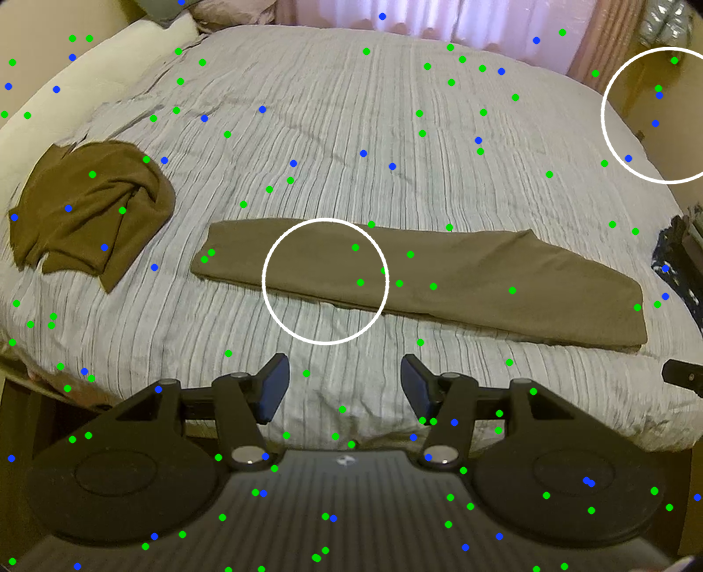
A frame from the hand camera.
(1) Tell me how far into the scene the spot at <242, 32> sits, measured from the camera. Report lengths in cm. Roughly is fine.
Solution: 105
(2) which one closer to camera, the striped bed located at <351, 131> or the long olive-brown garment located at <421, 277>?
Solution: long olive-brown garment
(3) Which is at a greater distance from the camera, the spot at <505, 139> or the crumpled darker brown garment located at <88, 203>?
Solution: spot at <505, 139>
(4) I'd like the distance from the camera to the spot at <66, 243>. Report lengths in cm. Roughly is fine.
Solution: 40
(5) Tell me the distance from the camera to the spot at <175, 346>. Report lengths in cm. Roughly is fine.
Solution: 41
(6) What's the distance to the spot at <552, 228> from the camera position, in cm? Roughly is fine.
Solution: 59
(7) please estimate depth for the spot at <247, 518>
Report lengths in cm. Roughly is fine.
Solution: 4
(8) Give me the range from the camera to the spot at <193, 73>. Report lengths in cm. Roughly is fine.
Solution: 82
